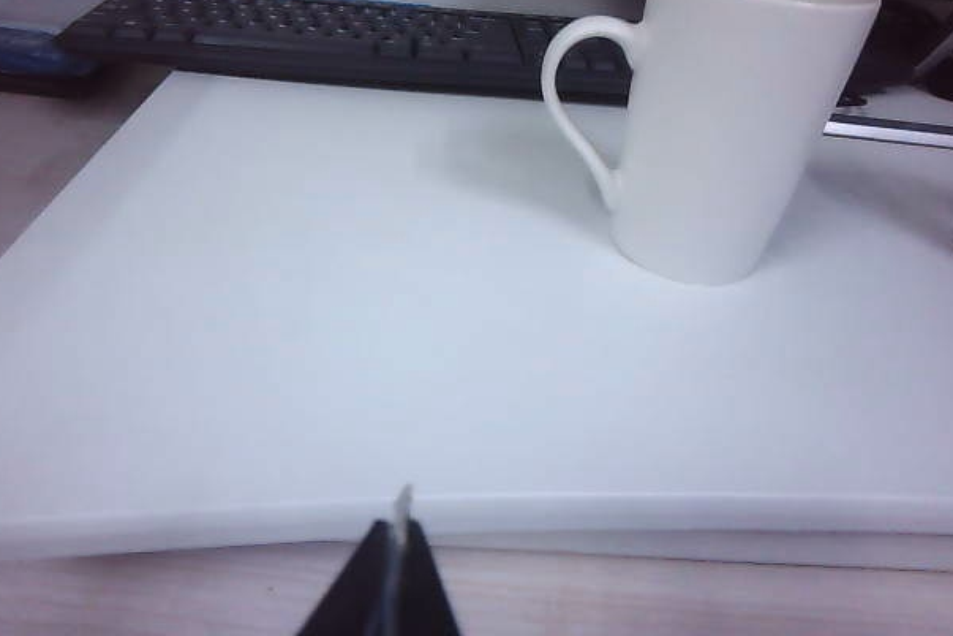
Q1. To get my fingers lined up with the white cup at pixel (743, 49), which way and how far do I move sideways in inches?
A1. 3.9 inches to the right

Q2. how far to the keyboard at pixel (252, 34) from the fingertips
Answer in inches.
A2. 17.0 inches

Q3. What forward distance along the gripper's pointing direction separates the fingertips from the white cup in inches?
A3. 7.2 inches

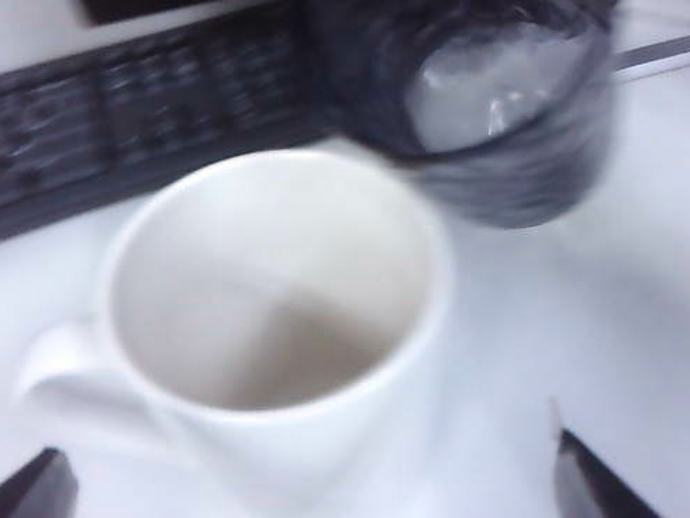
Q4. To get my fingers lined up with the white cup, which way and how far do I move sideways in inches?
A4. 0.9 inches to the left

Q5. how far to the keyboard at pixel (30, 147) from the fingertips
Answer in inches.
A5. 12.3 inches

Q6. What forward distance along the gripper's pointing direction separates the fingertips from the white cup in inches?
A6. 3.9 inches

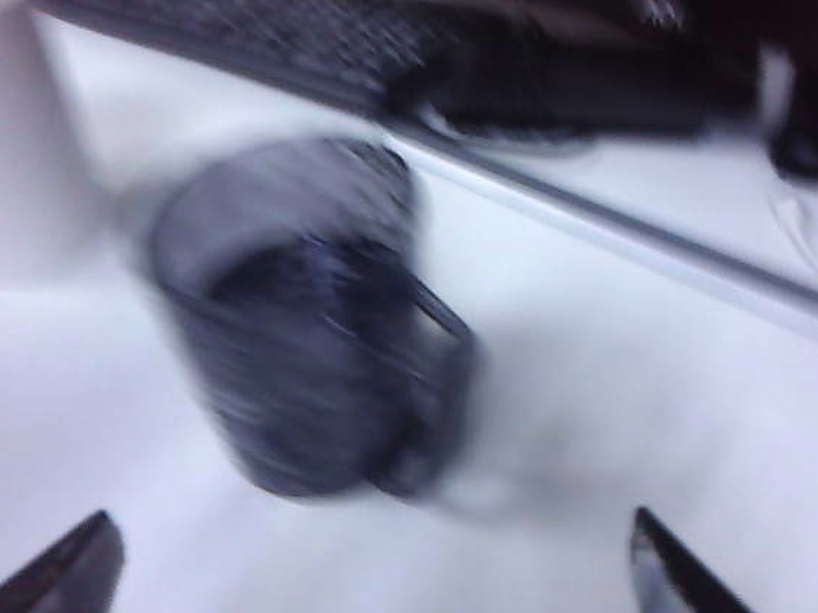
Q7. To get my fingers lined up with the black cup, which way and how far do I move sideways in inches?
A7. 0.7 inches to the left

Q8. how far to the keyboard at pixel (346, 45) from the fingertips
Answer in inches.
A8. 14.3 inches

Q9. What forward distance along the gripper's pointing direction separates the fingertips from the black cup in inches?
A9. 2.8 inches

